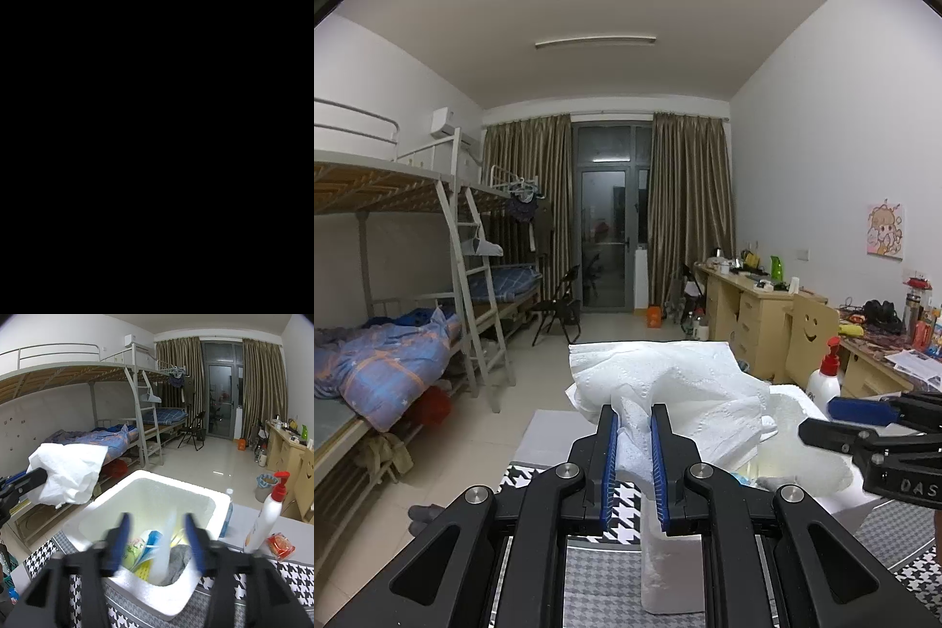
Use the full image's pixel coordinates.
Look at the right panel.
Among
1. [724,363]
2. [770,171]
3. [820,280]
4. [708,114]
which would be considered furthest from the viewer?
[708,114]

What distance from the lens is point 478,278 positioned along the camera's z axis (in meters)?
3.065

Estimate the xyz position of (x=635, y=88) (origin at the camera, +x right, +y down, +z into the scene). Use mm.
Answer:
(84, -3019, 3119)

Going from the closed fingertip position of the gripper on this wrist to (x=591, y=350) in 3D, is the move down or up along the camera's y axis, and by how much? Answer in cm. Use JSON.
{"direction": "up", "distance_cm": 2.8}

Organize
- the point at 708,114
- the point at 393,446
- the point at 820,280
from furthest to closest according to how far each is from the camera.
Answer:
the point at 708,114, the point at 820,280, the point at 393,446

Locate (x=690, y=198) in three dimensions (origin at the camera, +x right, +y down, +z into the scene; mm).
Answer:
(790, -1496, 3586)

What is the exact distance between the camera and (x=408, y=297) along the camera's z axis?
1.783m

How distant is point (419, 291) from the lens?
7.997 feet

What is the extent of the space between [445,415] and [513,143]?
140.00 inches

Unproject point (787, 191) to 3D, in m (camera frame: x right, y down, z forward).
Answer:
(1.410, -1.126, 2.223)

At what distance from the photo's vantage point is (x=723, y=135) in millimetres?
3370

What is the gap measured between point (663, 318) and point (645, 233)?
116.2 centimetres

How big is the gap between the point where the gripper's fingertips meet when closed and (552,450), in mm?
350

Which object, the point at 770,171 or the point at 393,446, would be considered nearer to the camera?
the point at 393,446

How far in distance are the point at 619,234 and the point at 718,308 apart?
6.115ft

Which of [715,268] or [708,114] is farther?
[708,114]

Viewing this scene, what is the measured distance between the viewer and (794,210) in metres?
2.153

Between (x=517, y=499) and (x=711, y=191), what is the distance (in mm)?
4036

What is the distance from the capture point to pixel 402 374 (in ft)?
3.089

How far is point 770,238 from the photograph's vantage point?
265.2cm

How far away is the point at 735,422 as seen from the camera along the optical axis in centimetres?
12.2

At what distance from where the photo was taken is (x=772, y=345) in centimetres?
177.4

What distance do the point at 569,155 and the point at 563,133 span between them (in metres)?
0.345

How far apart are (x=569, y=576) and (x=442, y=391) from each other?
168.9 cm

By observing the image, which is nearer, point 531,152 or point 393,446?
point 393,446

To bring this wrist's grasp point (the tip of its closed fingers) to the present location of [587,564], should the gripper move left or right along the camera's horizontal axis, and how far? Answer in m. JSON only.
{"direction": "left", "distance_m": 0.046}

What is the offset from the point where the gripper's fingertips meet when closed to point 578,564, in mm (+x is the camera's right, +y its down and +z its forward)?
(-55, 216, 98)
